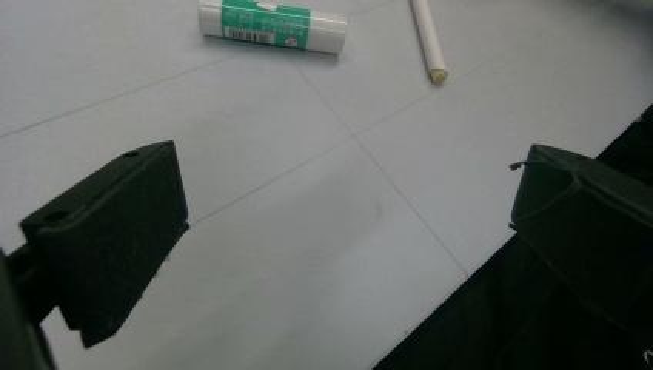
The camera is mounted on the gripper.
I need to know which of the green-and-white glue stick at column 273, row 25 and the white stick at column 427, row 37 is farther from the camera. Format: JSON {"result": "white stick"}
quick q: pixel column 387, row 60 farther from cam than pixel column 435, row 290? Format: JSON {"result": true}
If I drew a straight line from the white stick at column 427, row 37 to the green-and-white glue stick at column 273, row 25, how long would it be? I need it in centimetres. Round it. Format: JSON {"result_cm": 13}
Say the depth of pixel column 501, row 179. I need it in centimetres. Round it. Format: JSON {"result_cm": 22}
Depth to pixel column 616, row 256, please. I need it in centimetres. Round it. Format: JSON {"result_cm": 6}
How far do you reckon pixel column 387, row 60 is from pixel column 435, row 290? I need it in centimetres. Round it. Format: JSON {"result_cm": 16}
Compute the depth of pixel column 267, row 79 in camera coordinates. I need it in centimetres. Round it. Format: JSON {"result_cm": 22}
